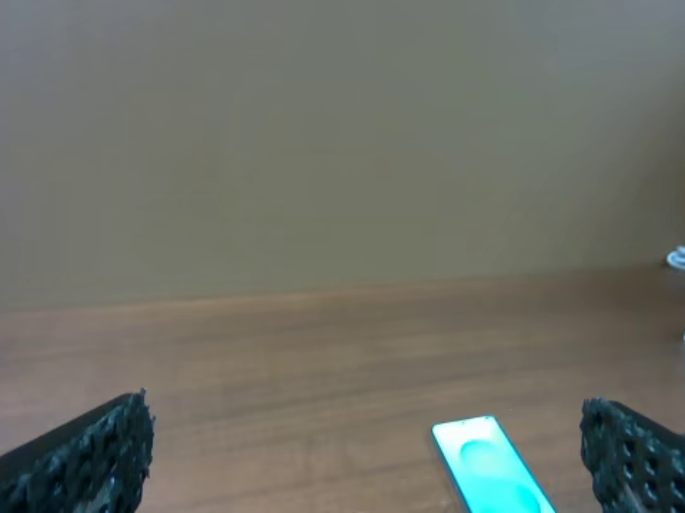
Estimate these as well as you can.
Which has the larger depth value, the surface at column 410, row 153 or the surface at column 647, row 396? Reply in plain English. The surface at column 410, row 153 is the more distant one.
Depth to the surface at column 384, row 47, please. Reply in plain English. Somewhere near 0.573 metres.
camera to the surface at column 320, row 100 distance pls
Reply in plain English. 0.585 metres or so.
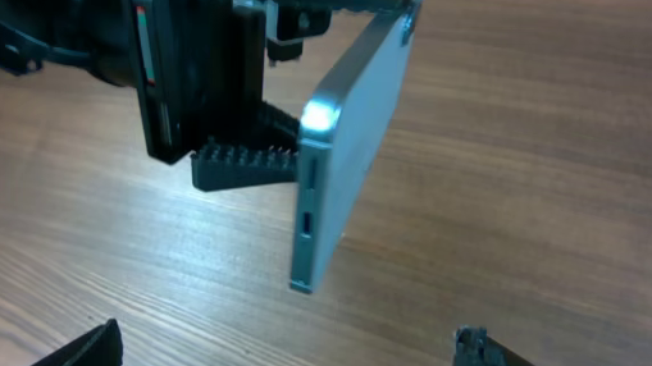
Which has the larger depth value, the surface at column 443, row 282 or the surface at column 27, row 147? Reply in plain English. The surface at column 27, row 147 is the more distant one.
Depth to the surface at column 422, row 37, please. Reply in plain English. Somewhere near 0.553 metres.
camera to the surface at column 99, row 40 distance pls
Reply in plain English. 0.182 metres or so.
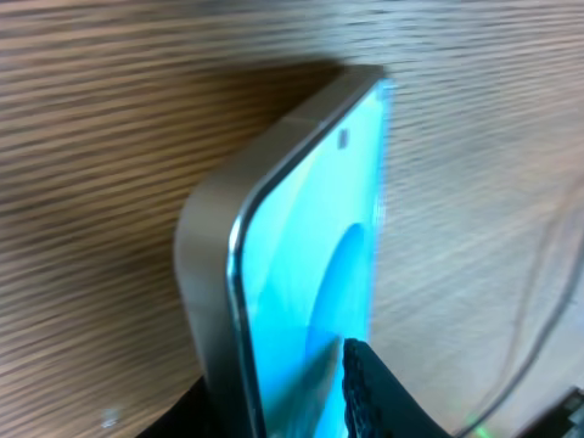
Which has the larger depth value, the surface at column 411, row 387 or the surface at column 355, row 256? Reply in plain English. The surface at column 411, row 387 is the more distant one.
Depth to the surface at column 280, row 312, please. Reply in plain English. Somewhere near 0.065 metres.
camera to the surface at column 498, row 105 distance pls
Reply in plain English. 0.129 metres or so.
